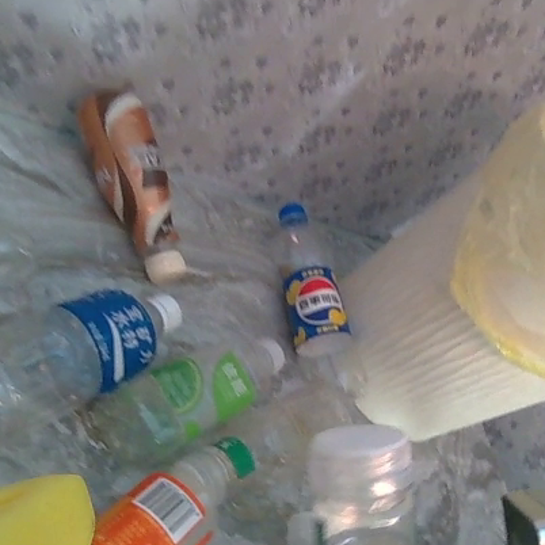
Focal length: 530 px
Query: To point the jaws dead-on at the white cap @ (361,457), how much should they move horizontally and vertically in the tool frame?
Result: 0.5 centimetres to the right, 6.6 centimetres down
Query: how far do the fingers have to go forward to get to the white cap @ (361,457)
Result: about 8.7 centimetres
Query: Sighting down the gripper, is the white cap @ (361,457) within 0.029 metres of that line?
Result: nope
